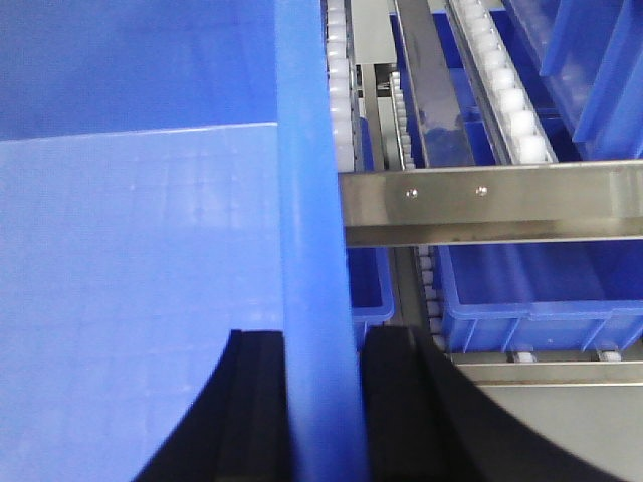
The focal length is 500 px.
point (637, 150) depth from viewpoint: 40 cm
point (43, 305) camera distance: 28 cm
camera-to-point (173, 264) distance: 28 cm
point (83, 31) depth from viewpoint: 27 cm
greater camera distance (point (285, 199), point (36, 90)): point (36, 90)
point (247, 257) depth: 29 cm
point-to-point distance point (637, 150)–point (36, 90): 44 cm
